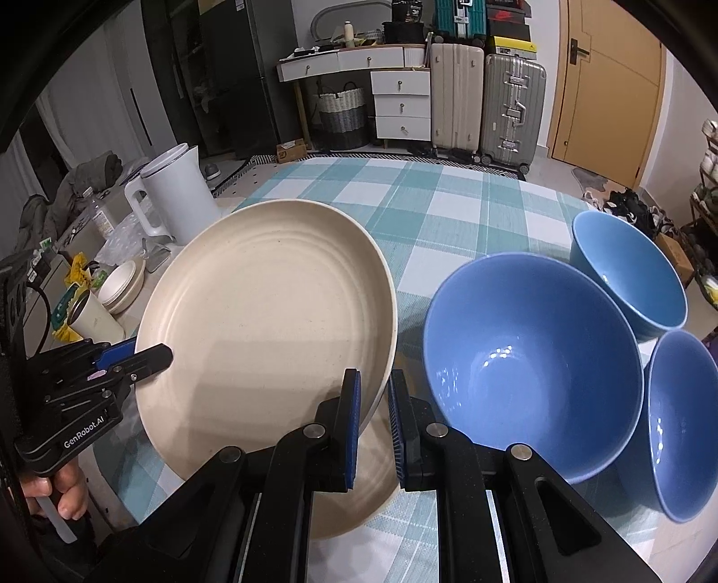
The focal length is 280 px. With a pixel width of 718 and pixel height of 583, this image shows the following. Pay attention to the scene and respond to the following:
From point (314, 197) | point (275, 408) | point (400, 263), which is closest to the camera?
point (275, 408)

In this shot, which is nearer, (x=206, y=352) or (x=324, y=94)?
(x=206, y=352)

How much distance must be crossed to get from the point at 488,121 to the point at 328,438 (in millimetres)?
1912

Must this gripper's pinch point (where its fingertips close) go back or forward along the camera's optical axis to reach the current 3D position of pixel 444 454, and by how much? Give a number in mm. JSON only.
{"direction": "back", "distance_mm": 63}

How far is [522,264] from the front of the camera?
21.3cm

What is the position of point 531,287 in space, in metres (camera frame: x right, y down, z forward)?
(0.144, -0.019, 0.220)

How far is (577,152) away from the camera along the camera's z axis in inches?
64.57

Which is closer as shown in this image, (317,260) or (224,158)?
(317,260)

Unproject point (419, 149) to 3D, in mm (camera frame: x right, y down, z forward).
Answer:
(331, -1129, 1686)

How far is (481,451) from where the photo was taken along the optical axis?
0.071 metres

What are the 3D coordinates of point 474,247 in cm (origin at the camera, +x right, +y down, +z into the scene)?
(13.9, -8.4, 35.1)

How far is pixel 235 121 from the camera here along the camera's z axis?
5.923ft

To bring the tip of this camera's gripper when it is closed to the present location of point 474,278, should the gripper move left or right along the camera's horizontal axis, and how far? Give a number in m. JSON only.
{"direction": "right", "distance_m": 0.079}

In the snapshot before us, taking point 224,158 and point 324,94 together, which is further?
point 224,158

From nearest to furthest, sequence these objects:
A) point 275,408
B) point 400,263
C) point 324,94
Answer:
point 275,408 → point 400,263 → point 324,94

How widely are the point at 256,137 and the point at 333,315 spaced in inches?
98.02

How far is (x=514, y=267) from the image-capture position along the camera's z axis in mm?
215

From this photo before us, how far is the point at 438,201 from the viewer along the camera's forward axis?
42.5 centimetres

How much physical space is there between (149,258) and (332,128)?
1719mm

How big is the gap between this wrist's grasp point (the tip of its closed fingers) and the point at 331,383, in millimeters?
33

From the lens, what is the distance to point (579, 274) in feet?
0.627

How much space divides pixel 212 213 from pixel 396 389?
675 mm

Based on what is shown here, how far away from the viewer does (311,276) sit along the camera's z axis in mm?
177

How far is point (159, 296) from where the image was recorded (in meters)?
0.173

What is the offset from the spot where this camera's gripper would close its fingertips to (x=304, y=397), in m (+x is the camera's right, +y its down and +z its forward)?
(-0.040, 0.014, 0.019)

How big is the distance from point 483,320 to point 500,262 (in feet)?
0.176

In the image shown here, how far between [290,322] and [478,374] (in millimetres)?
168
